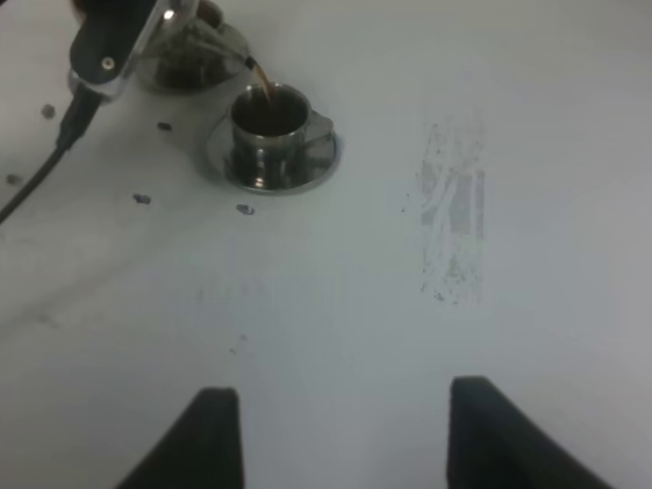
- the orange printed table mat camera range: no orange printed table mat in this image
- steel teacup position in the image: <272, 131>
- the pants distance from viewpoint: not visible
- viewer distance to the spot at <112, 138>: 51 cm
